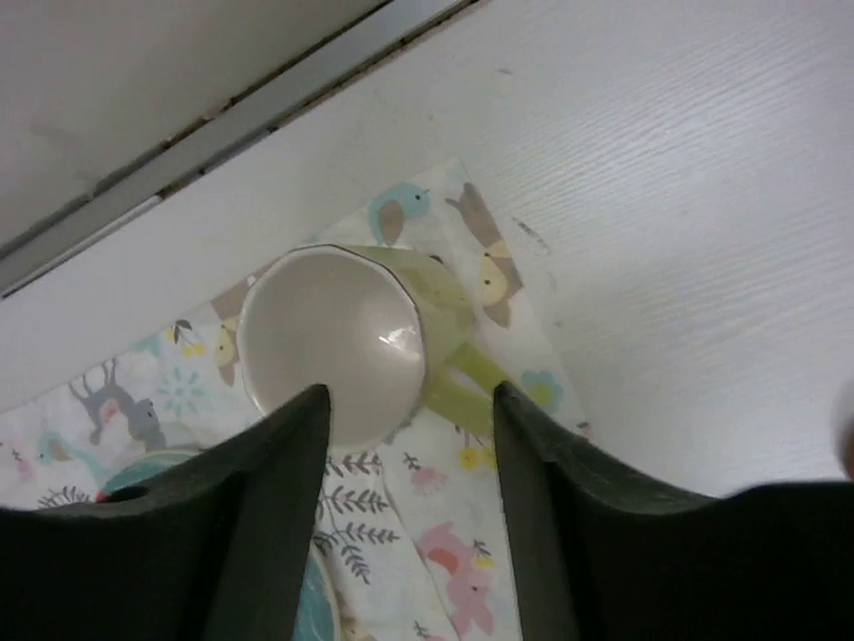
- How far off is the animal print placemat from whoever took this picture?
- 33.1 cm
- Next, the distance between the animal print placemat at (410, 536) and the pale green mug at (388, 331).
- 18.2 cm
